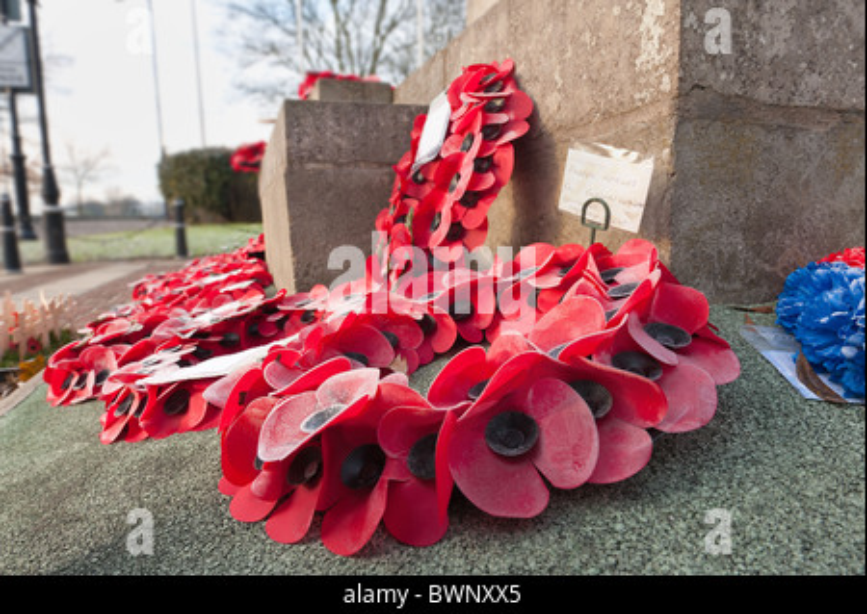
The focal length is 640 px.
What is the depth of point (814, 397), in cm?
59.0
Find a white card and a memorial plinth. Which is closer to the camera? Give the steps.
White card: pixel (607, 183), depth ≈ 86.0 cm
Memorial plinth: pixel (330, 176), depth ≈ 144.4 cm
Comparison: 86.0 < 144.4
Answer: white card
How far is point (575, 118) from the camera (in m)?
0.962
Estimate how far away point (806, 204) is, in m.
0.810
